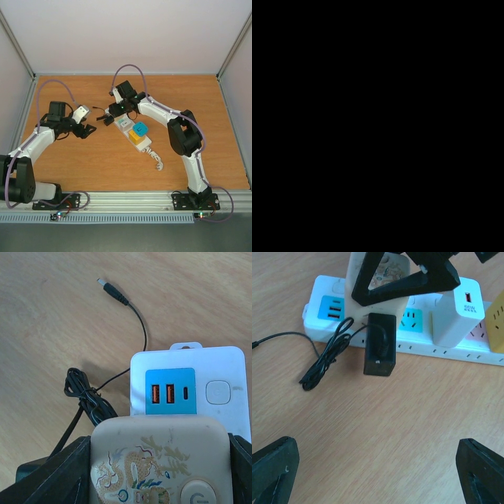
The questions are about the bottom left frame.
Euclidean distance to the beige plug at (x=159, y=460) from fingertips - 0.016m.
